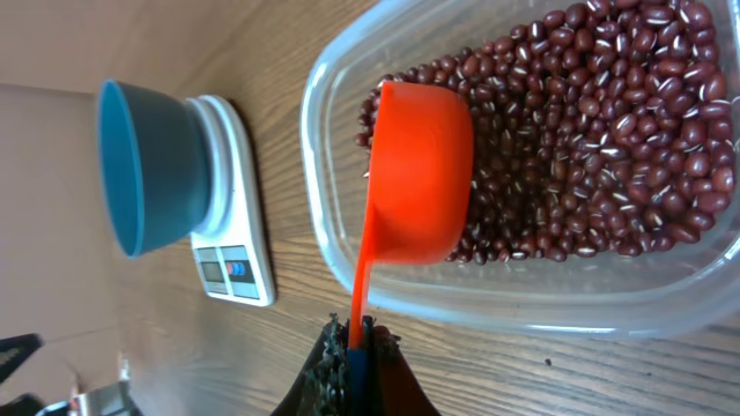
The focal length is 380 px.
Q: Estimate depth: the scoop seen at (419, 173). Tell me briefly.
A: The camera sees the scoop seen at (419, 173) at a depth of 11.1 centimetres.
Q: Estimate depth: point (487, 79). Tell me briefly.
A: The camera sees point (487, 79) at a depth of 15.7 centimetres.
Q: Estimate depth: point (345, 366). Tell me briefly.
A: The camera sees point (345, 366) at a depth of 6.9 centimetres.
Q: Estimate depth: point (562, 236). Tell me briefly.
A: The camera sees point (562, 236) at a depth of 14.4 centimetres.
